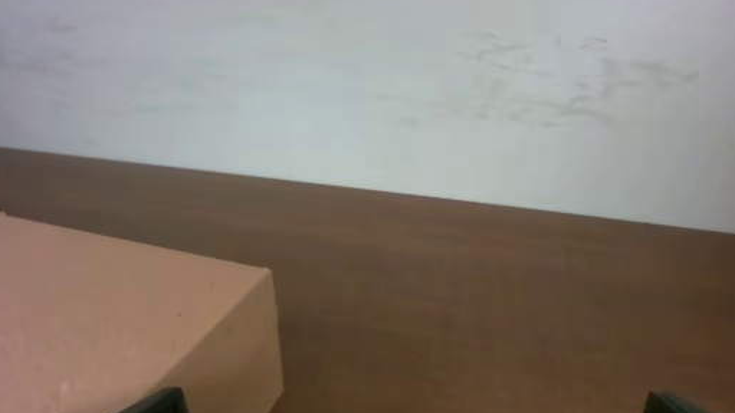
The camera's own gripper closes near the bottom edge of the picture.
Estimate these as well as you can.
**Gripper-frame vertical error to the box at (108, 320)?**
Down: 5.4 cm

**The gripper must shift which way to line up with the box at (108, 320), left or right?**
Left

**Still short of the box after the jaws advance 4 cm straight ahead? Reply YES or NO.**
YES

